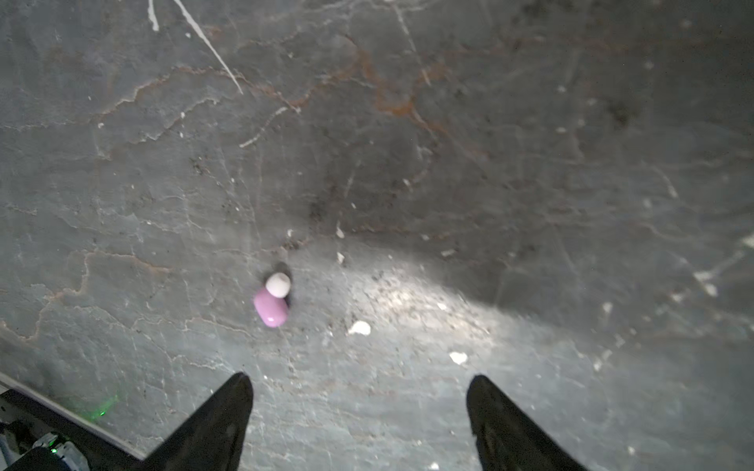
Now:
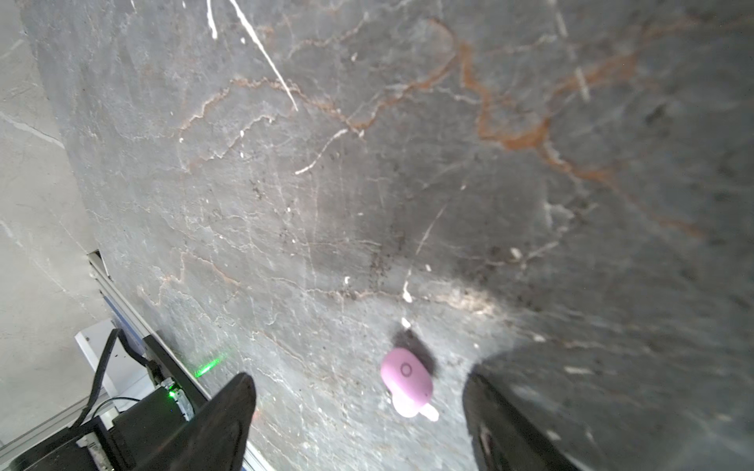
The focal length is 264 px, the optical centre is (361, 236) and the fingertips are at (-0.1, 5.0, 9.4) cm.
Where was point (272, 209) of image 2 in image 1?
[214, 182]
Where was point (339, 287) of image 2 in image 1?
[283, 242]
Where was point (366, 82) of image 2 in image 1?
[300, 72]
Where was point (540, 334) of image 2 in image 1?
[426, 234]
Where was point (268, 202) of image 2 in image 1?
[211, 176]
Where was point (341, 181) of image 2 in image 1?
[282, 148]
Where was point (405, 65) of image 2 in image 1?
[328, 62]
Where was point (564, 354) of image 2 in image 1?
[439, 244]
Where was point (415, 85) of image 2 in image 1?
[335, 76]
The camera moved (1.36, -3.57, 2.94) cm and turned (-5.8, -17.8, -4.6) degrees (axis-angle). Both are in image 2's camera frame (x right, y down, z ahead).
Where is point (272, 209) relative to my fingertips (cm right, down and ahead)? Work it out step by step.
Match in image 1: (214, 182)
Lens distortion: small
Corrected for the turn = (214, 182) rotated by (5.8, 17.8, 4.6) degrees = (311, 153)
Parallax in y = 153 - 209 = -56 px
Pixels from centre = 153 - 236 = -83 px
Depth = (focal length × move down - pixels from centre × move ahead) / parallax = (264 × (-3.57) - (-83) × 2.94) / (-56) = (-942.48 - (-244.02)) / (-56) = -698.46 / (-56) = 12.5 cm
Right of the camera = (x - centre x) × depth / focal length = (272 - 361) × 12.5 / 264 = -4.2 cm
Down from the camera = (y - centre y) × depth / focal length = (209 - 236) × 12.5 / 264 = -1.3 cm
From the fingertips = (right, down, depth) - fingertips = (-4.2, -1.3, 12.5) - (-0.1, 5.0, 9.4) = (-4.1, -6.3, 3.1) cm
Between the fingers? no
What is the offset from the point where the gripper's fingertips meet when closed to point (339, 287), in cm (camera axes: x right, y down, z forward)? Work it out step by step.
Match in image 1: (283, 242)
Lens distortion: small
Corrected for the turn = (283, 242) rotated by (5.8, 17.8, 4.6) degrees = (368, 213)
Parallax in y = 213 - 287 = -74 px
Pixels from centre = 213 - 236 = -23 px
Depth = (focal length × move down - pixels from centre × move ahead) / parallax = (264 × (-3.57) - (-23) × 2.94) / (-74) = (-942.48 - (-67.62)) / (-74) = -874.86 / (-74) = 11.8 cm
Right of the camera = (x - centre x) × depth / focal length = (339 - 361) × 11.8 / 264 = -1.0 cm
Down from the camera = (y - centre y) × depth / focal length = (287 - 236) × 11.8 / 264 = 2.3 cm
From the fingertips = (right, down, depth) - fingertips = (-1.0, 2.3, 11.8) - (-0.1, 5.0, 9.4) = (-0.9, -2.7, 2.4) cm
Between the fingers? no
